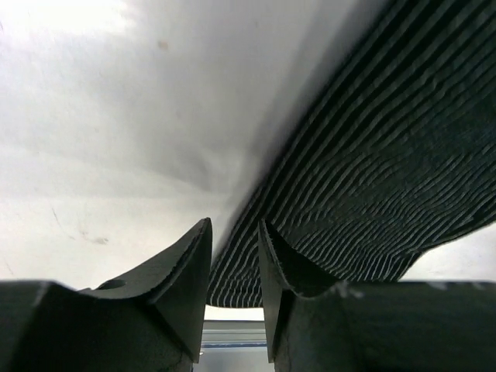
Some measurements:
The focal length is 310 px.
so is the striped fabric near <383, 174> left of the tool tip or what
Reply YES or NO. NO
How far does the TCP still need to travel forward to reach the level of the striped fabric near <383, 174>? About 2.8 cm
